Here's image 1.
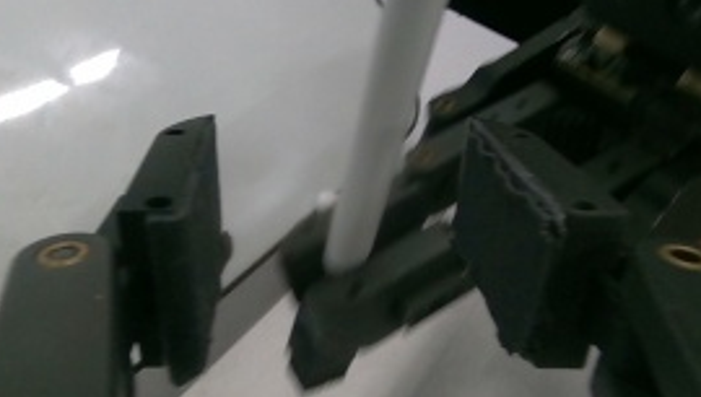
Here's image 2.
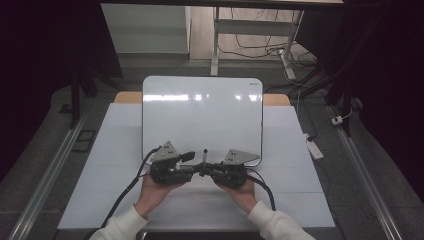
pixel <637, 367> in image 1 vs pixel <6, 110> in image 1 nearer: Pixel <637, 367> in image 1.
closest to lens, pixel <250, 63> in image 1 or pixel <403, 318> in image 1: Pixel <403, 318> in image 1.
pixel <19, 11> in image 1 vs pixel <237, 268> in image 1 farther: Pixel <237, 268> in image 1.
